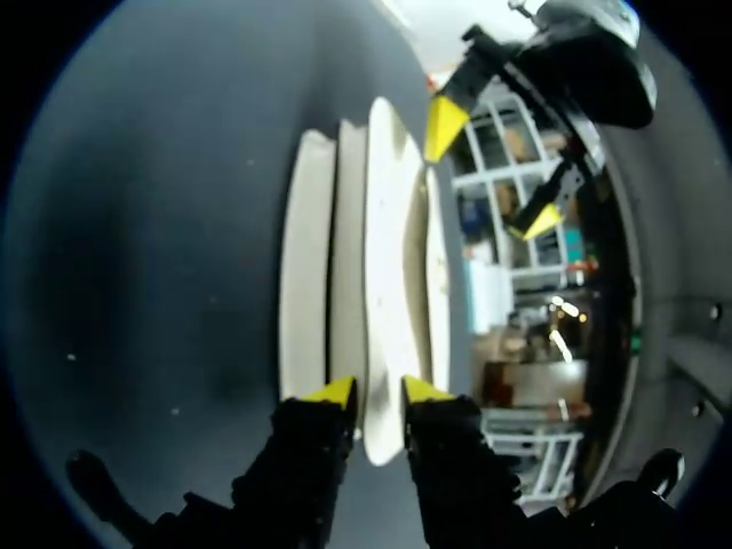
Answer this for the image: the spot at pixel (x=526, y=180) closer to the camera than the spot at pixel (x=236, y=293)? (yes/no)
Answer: no
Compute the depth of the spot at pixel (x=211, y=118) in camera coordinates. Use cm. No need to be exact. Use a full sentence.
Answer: The spot at pixel (x=211, y=118) is at a depth of 8 centimeters.
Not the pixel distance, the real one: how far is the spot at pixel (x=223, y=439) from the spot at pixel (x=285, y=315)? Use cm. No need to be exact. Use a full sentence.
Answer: The straight-line distance between the spot at pixel (x=223, y=439) and the spot at pixel (x=285, y=315) is 7 centimeters.
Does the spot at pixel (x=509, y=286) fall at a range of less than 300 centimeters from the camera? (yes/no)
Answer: yes
